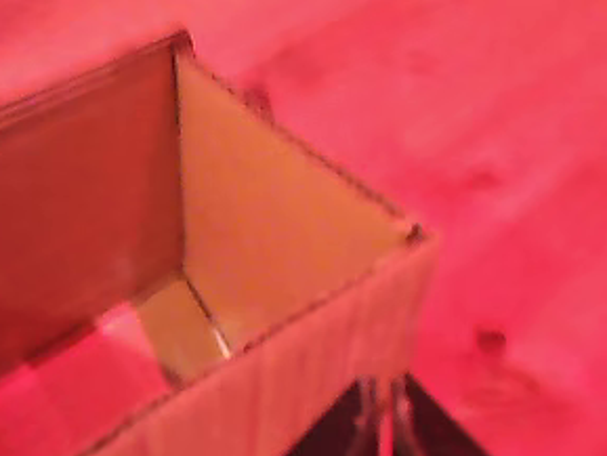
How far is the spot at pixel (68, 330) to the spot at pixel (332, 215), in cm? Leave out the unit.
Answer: 12.5
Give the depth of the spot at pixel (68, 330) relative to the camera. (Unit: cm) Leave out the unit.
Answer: 33.8
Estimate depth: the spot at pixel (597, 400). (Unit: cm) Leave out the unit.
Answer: 41.7
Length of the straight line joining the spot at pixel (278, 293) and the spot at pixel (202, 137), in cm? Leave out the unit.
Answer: 5.6
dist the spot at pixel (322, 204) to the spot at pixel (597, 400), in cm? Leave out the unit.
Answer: 21.5
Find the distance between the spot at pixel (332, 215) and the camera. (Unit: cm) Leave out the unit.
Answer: 26.1
